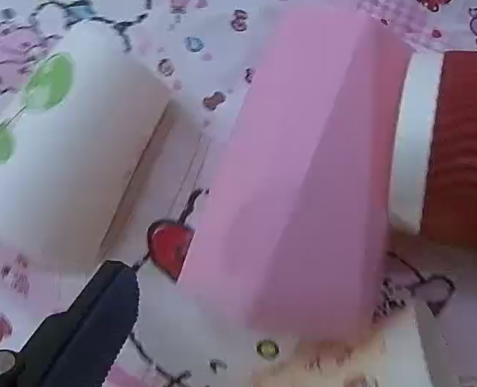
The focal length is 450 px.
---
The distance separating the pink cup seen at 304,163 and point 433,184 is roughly 36 mm.
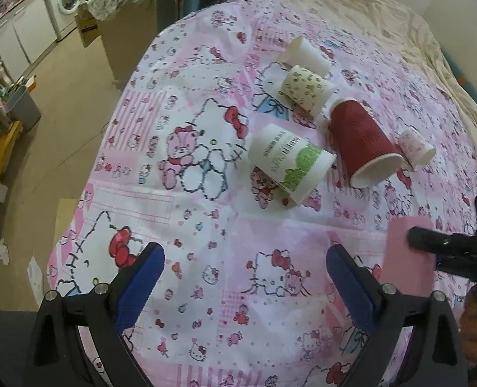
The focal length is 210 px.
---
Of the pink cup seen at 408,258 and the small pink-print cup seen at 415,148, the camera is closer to the pink cup.
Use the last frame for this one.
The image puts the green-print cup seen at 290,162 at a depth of 199 mm.
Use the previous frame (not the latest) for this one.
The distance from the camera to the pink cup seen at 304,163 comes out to 122 mm.
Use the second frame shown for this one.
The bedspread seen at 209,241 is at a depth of 198 mm.
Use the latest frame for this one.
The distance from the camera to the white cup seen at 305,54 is 289 mm.
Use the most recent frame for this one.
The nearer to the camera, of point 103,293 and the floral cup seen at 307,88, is point 103,293.
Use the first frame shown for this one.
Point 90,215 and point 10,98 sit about 98 mm from each other.
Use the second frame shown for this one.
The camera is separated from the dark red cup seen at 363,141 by 225 mm.
